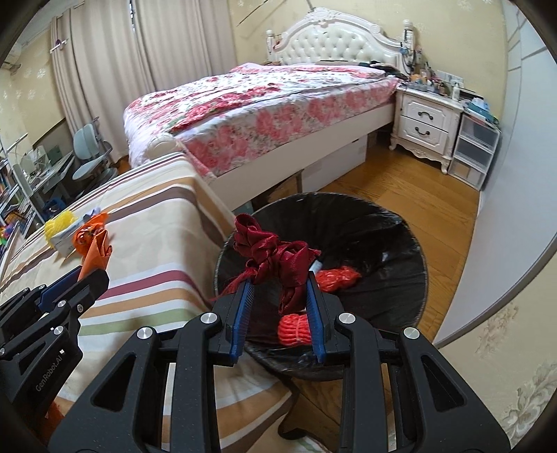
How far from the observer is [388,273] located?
0.890 ft

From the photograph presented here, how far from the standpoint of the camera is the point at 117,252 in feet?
0.664

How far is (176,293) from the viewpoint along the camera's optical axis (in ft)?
0.542

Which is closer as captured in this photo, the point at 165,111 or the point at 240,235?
the point at 240,235

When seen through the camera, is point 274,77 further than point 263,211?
Yes

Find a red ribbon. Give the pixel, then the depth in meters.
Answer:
(279, 258), 0.112 meters

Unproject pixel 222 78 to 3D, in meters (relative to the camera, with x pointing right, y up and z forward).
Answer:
(-0.556, 1.421, 1.686)

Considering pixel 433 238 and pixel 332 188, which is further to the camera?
pixel 332 188

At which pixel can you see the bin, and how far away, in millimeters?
(383,227), 291 millimeters

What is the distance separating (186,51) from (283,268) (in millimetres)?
3150

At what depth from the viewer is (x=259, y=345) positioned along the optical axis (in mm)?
201

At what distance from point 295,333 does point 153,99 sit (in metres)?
2.016

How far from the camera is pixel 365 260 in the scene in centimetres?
34.3

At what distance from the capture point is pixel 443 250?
831mm

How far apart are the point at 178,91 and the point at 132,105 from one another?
1.462 ft

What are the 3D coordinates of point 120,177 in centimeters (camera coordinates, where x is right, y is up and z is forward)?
(-34.5, 10.4, 36.6)

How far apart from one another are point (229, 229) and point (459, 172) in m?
1.700

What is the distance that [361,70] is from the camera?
1.120m

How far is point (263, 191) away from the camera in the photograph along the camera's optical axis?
89.7 cm
